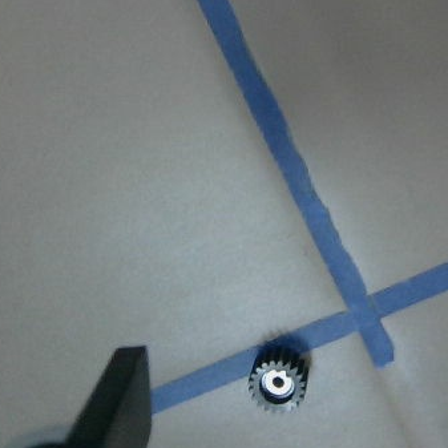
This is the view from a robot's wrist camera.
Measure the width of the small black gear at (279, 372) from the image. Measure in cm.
About 2.2 cm
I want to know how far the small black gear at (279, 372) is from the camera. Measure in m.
About 0.233 m
